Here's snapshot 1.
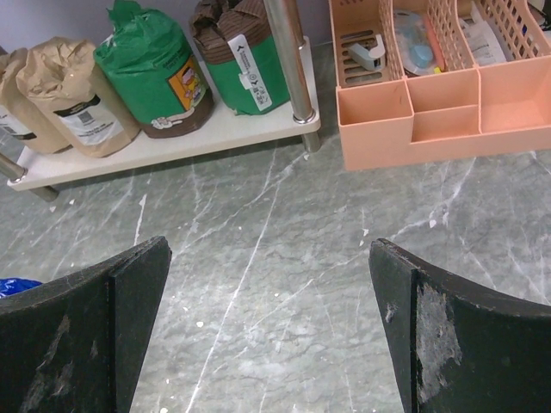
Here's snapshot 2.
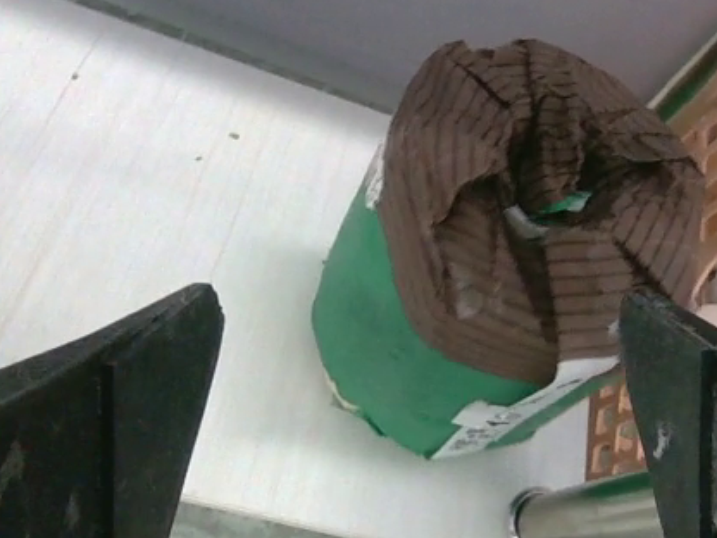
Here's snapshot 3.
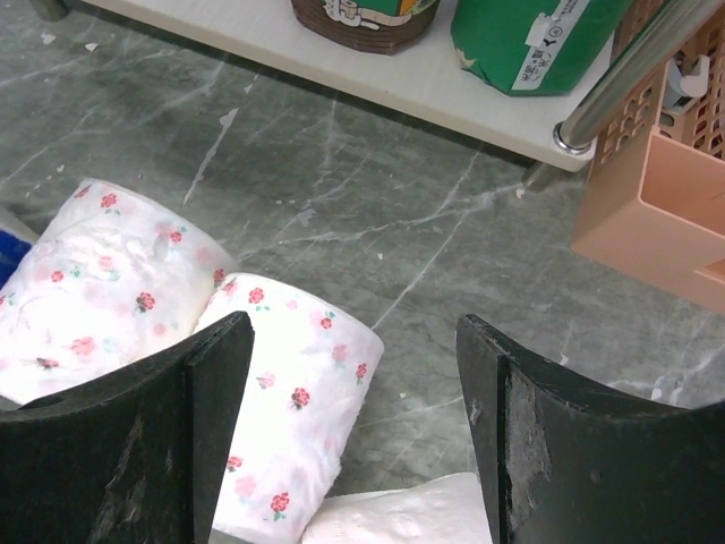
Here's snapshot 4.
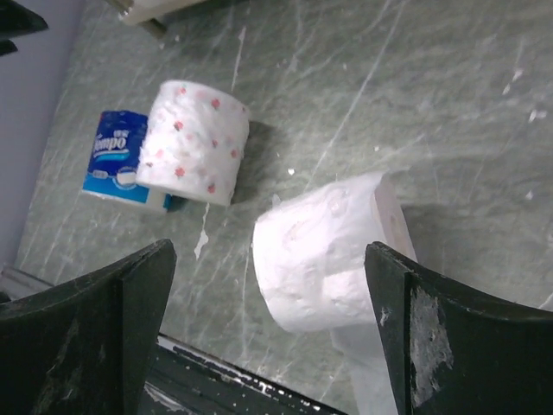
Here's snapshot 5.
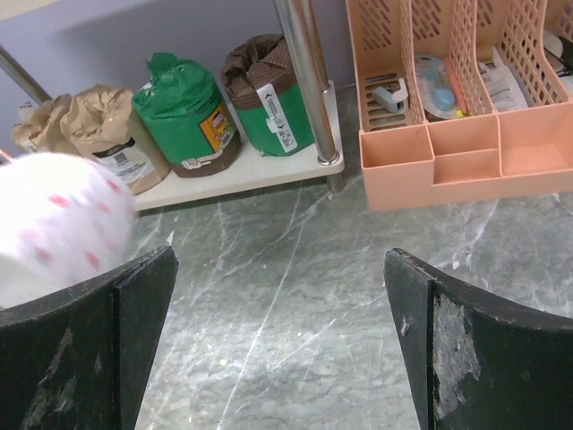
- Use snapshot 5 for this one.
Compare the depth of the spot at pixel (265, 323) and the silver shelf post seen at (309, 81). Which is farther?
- The spot at pixel (265, 323).
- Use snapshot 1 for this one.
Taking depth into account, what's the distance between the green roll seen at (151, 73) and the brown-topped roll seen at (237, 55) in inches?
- 4.1 in.
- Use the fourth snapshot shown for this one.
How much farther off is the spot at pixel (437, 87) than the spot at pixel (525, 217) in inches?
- 2.2 in.
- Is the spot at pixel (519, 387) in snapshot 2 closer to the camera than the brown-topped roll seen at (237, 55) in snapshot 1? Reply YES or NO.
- YES.
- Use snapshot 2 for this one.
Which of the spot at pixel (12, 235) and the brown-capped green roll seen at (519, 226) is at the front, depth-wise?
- The brown-capped green roll seen at (519, 226).
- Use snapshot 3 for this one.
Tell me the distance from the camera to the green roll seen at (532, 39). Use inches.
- 11.4 in.
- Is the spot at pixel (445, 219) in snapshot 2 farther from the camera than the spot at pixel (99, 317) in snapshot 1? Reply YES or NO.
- YES.
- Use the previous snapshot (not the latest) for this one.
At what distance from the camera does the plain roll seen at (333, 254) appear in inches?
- 8.8 in.
